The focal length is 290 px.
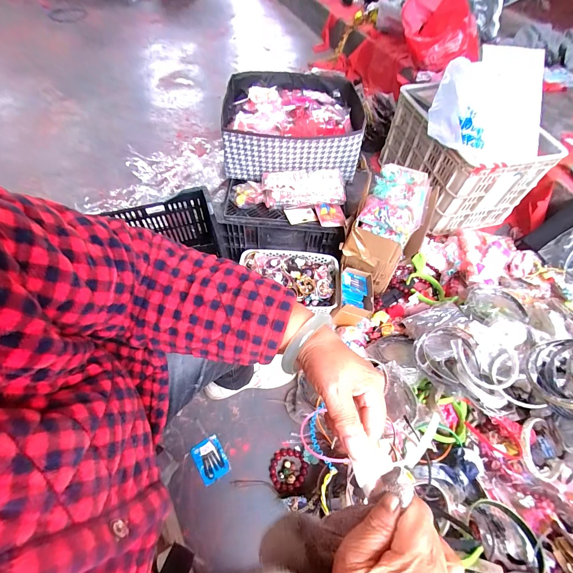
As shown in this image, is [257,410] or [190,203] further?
[190,203]

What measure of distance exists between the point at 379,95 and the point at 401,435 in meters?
1.544

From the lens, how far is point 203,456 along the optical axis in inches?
27.38

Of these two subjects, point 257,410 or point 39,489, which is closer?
point 39,489

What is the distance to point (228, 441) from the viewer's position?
28.44 inches

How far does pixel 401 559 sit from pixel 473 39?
1.825 m

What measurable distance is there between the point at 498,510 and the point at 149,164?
1.610 m

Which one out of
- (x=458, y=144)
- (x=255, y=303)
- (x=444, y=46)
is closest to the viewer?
(x=255, y=303)

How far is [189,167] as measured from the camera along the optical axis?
1142 millimetres

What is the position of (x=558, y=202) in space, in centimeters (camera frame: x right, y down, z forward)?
(97.3, -30.1, 105.7)

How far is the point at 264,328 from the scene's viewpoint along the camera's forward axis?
28.7 centimetres

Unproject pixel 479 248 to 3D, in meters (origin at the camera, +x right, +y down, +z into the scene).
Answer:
(0.625, -0.122, 0.955)

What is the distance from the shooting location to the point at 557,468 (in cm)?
68.4

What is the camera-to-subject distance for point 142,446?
258 millimetres

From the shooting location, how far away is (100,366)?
0.837ft

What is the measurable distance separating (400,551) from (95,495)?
0.208 m

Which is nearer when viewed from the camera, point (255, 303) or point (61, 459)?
point (61, 459)

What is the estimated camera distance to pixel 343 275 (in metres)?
0.868

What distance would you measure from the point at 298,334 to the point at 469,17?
71.31 inches

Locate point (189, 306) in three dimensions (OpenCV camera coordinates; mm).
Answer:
(-97, 20, 296)

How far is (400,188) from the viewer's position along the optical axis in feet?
2.603

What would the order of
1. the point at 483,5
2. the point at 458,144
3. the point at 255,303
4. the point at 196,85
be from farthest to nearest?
the point at 196,85 > the point at 483,5 > the point at 458,144 > the point at 255,303

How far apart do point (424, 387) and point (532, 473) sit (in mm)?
281
